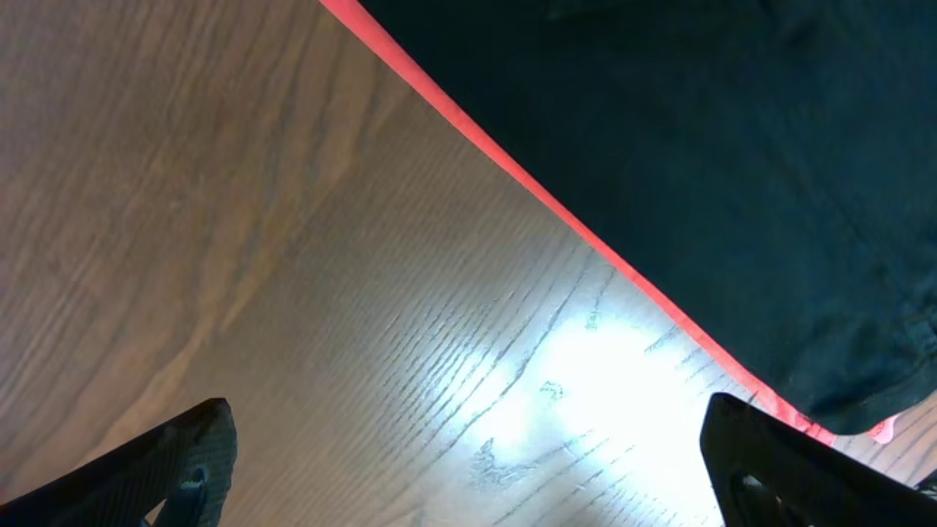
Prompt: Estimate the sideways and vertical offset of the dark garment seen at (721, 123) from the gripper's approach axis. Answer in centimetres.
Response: 14.1 right, 3.2 up

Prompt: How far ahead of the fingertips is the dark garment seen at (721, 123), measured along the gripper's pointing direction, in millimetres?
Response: 199

